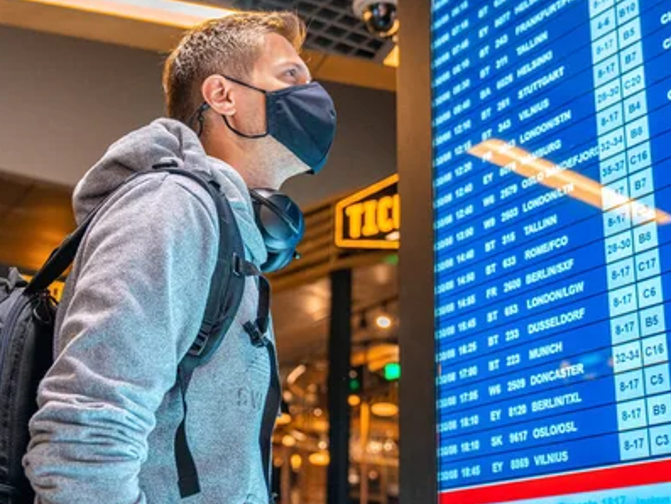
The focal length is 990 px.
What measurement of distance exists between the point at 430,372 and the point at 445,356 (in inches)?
2.4

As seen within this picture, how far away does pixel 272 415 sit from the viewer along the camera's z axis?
149 centimetres

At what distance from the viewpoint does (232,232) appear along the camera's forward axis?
1390 mm

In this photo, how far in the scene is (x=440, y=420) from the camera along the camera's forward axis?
2.07 metres

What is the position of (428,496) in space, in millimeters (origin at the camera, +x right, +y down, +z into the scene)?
(194, 510, 2045)

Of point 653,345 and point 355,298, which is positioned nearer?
point 653,345

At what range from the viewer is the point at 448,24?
2319 millimetres

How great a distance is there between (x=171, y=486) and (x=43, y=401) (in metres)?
0.22

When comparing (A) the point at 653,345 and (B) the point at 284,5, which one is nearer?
(A) the point at 653,345

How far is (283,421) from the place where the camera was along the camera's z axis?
9.37 metres

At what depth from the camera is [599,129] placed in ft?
5.94

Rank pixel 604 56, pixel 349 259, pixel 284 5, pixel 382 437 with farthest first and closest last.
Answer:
pixel 382 437, pixel 349 259, pixel 284 5, pixel 604 56

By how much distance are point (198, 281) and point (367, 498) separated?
756cm

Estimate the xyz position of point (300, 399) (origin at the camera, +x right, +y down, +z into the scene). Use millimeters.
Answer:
(-316, 1316, 8730)

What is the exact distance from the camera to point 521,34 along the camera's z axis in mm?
2060

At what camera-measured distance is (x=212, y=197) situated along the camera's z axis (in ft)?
4.57

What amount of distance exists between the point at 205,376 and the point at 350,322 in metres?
4.91

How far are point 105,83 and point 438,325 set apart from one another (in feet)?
12.9

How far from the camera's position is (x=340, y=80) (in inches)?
207

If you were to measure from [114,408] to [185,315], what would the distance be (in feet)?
0.67

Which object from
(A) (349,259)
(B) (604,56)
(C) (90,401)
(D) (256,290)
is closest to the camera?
(C) (90,401)

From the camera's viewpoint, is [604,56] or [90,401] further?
[604,56]

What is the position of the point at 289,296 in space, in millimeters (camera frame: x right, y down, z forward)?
(-314, 309, 6777)
